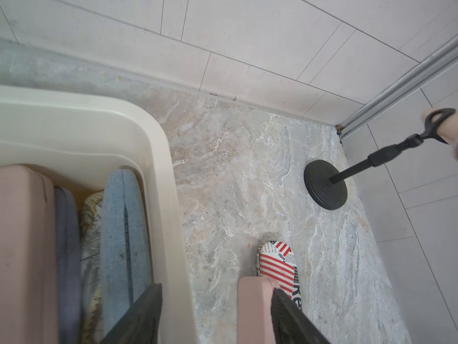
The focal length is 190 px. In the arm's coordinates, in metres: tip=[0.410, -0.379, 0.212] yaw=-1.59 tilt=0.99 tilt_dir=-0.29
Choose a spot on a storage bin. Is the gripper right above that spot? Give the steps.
Storage bin: pixel (71, 135)
Spot straight below the gripper: (163, 286)
Offset right in the picture ≈ -0.100 m
Offset up in the picture ≈ 0.099 m
Picture right, in the arm's axes = (cos(yaw), sin(yaw)) = (cos(-1.59), sin(-1.59)) = (-0.019, -1.000)
Picture up, in the arm's axes = (-sin(yaw), cos(yaw)) = (1.000, -0.019)
Move = offset right · picture right + offset up · picture up = -0.100 · (-0.019, -1.000) + 0.099 · (1.000, -0.019) = (0.101, 0.098) m
Goal = tip + move = (0.410, -0.379) + (0.101, 0.098) = (0.511, -0.281) m
Length of the move = √(0.101² + 0.098²) = 0.141 m
Lined up (within 0.02 m)? 0.141 ≥ 0.02, so no
